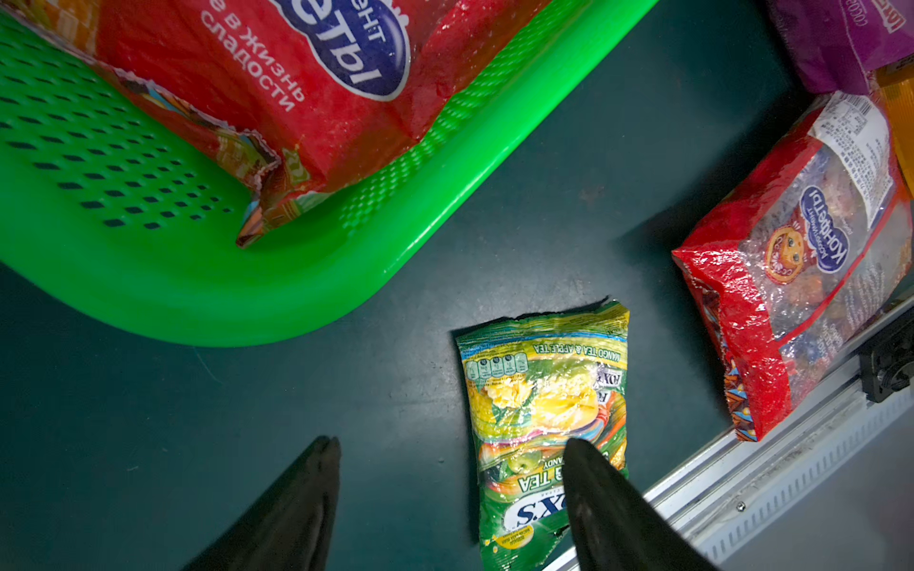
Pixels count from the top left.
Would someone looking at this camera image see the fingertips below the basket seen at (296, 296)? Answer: yes
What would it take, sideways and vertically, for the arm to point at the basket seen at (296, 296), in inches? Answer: left: 2.1 / up: 1.4
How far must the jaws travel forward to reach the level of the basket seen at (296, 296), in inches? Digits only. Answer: 1.2
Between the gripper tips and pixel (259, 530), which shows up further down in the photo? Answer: pixel (259, 530)
